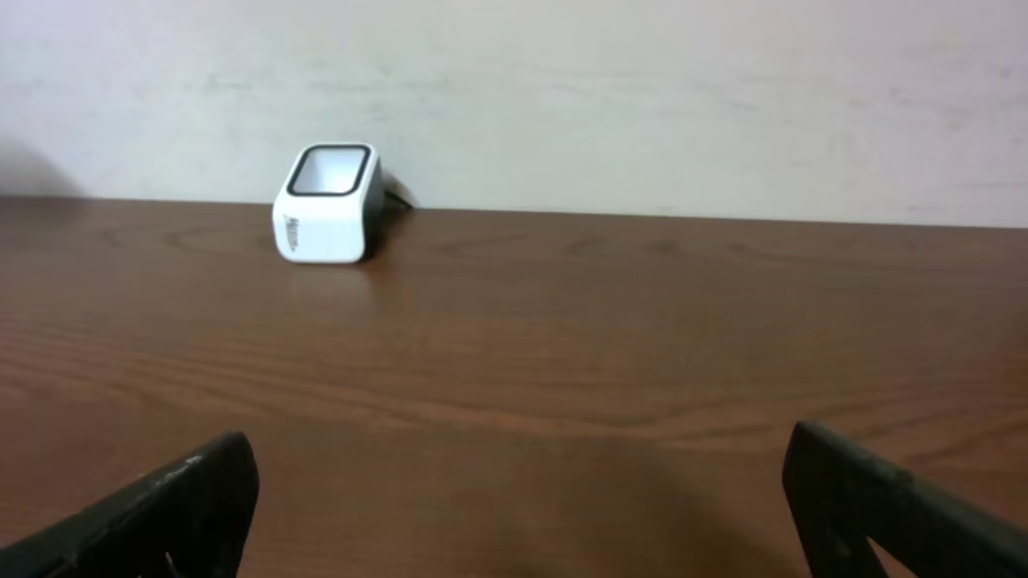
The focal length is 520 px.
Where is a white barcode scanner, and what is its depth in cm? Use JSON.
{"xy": [330, 201], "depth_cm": 48.2}
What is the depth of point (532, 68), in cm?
52.9
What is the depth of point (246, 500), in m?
0.088
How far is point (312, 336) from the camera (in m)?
0.411
